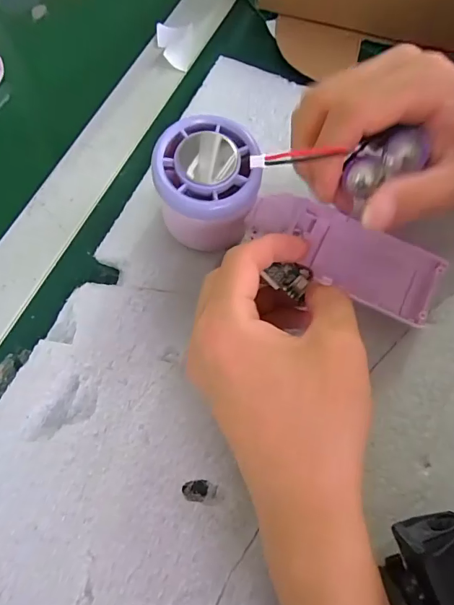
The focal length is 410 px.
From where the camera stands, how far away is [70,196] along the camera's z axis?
280 mm

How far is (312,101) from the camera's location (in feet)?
0.604

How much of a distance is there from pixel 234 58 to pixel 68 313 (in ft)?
0.704

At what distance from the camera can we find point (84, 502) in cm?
20.5

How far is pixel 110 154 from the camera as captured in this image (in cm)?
28.9

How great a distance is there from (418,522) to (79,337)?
0.631ft

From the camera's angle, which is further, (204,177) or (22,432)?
(204,177)

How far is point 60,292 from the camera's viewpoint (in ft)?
0.837

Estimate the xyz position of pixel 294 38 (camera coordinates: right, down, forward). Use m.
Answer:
(0.052, -0.203, 0.321)

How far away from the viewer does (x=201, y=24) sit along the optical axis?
330 millimetres

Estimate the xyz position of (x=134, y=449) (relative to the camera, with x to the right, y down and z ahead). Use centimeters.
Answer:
(-4.8, 7.6, 21.4)

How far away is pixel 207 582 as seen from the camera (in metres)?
0.191

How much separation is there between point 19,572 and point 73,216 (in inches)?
7.89

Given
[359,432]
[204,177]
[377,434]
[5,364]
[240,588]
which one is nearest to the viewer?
[359,432]

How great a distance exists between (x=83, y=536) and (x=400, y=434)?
0.166m

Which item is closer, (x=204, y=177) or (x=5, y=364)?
(x=5, y=364)

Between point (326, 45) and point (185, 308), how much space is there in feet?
0.780

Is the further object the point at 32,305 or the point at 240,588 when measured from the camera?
the point at 32,305

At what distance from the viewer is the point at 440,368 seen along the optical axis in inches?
8.82

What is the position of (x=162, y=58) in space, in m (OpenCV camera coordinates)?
(-0.049, -0.185, 0.318)

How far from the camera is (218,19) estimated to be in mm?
332

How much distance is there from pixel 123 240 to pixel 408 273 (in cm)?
16.7

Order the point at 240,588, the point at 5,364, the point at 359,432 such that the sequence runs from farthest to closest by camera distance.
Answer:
the point at 5,364, the point at 240,588, the point at 359,432
